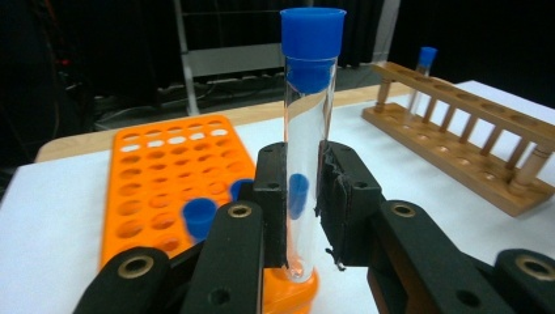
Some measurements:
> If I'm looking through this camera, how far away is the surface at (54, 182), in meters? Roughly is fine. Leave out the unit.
0.31
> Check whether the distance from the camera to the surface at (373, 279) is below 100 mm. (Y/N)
Y.
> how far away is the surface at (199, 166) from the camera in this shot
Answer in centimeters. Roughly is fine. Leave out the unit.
26
